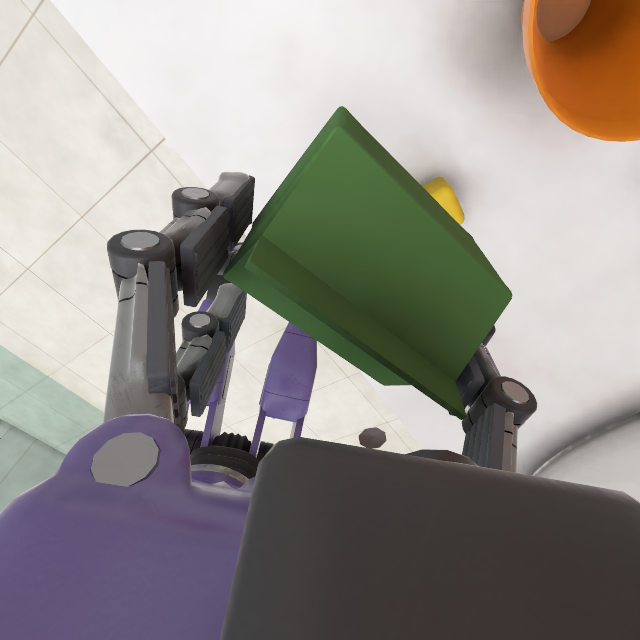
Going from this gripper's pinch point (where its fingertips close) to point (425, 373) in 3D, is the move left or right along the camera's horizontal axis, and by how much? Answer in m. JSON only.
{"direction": "right", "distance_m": 0.023}

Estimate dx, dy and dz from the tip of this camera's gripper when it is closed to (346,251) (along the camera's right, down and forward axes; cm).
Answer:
(0.0, -0.6, -6.0)

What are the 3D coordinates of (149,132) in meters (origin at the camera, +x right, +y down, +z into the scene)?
(-0.531, -0.584, 1.075)

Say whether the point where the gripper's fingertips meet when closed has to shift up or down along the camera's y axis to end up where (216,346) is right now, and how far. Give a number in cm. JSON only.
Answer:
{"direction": "down", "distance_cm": 2.3}

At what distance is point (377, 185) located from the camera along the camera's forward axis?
9.3 centimetres

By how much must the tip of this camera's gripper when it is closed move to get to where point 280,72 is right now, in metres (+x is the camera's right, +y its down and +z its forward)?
(-0.035, -0.158, 0.084)

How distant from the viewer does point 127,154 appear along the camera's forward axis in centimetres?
111.8

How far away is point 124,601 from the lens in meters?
0.032

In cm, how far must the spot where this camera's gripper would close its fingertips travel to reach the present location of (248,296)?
130.6

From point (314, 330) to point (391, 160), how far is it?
0.065 m

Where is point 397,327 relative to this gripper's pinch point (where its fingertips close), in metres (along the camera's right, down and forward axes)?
(0.015, 0.015, -0.051)

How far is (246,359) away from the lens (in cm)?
164.1

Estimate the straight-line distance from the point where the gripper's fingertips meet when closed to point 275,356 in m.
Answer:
0.592

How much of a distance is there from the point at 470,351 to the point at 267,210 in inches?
3.17

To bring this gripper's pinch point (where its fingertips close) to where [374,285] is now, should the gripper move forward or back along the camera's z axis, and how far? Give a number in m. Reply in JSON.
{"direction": "back", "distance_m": 0.056}

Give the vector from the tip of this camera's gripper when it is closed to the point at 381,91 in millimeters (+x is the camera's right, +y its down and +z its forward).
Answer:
(35, -147, 87)

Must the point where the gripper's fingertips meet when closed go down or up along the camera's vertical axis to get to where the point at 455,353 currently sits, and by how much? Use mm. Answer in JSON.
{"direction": "down", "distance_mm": 23}

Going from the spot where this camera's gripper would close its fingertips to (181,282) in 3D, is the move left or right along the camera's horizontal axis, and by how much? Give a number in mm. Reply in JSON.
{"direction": "left", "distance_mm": 49}

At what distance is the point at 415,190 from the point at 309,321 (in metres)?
0.054

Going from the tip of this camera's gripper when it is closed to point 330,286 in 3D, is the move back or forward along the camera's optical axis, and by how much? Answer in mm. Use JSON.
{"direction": "back", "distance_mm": 60}
